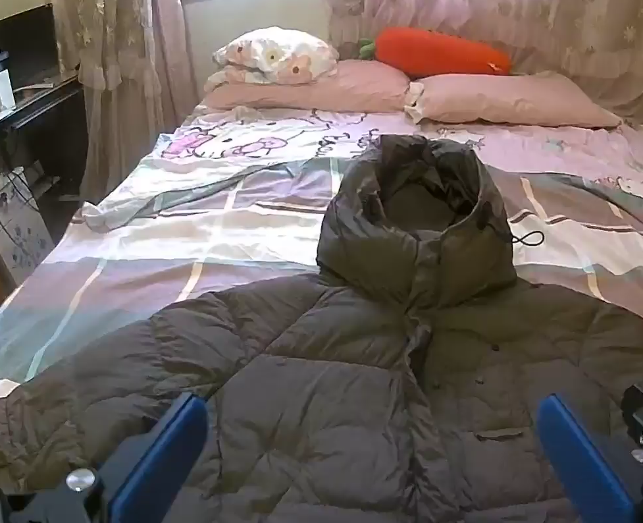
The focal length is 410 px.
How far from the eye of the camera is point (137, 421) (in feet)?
1.131

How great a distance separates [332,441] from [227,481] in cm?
10.7

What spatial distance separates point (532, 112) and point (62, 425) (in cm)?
127.4

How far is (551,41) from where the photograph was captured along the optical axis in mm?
1158

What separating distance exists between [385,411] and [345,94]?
3.276 feet

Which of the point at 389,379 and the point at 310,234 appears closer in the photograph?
the point at 389,379

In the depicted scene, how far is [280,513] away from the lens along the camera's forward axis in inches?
11.74

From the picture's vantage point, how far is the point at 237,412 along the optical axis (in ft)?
1.262

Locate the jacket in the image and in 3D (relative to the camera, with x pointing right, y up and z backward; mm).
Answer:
(319, 421), at (-4, -155, -375)

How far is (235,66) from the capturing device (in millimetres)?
1175

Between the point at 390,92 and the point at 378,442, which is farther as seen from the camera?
the point at 390,92

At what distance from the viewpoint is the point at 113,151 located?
153.1cm

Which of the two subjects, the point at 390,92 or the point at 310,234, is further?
the point at 390,92

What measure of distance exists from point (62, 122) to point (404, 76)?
1.436 metres

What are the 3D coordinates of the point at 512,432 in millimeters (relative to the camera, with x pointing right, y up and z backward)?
(188, -171, -347)

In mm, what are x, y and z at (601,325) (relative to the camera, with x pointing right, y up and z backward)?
(354, -79, -422)

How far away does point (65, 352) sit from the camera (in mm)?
484

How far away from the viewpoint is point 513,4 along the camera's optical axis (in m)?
1.118
